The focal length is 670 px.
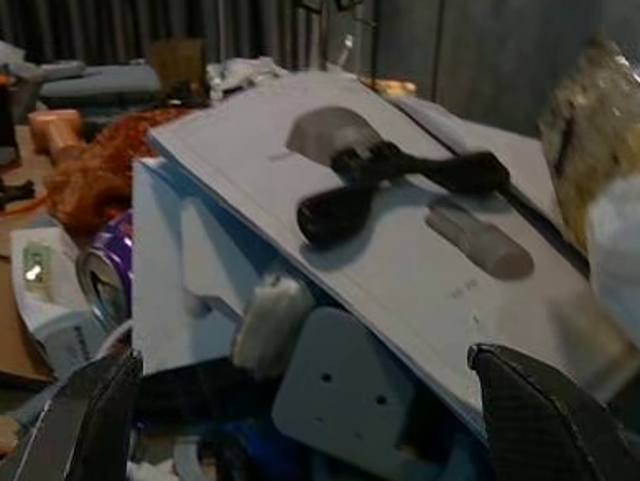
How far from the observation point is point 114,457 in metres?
0.089

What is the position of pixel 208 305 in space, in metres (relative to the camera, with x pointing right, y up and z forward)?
(-0.042, -0.025, 0.245)

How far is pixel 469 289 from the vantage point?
0.734ft

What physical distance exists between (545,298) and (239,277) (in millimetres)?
106

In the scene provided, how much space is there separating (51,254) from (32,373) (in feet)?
0.289

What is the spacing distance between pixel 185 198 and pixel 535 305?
139 millimetres

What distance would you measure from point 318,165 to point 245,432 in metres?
0.107

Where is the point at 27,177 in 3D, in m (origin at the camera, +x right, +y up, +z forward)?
(-0.267, 0.057, 0.588)

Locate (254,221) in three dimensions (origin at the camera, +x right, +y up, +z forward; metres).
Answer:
(-0.024, 0.006, 0.235)

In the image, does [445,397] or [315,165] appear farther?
[315,165]

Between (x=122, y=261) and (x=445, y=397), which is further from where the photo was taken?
(x=122, y=261)

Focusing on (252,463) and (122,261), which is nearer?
(252,463)

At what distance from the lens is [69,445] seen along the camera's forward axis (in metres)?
0.077

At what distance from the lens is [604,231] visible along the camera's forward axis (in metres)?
0.193

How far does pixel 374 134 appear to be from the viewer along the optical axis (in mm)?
285

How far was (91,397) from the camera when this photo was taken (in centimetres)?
8.7

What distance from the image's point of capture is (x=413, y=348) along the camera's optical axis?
0.646ft

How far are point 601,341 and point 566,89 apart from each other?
9.9 centimetres

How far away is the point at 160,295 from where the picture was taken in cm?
24.6

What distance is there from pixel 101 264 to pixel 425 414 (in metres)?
0.186

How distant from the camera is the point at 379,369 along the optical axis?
20.2 cm
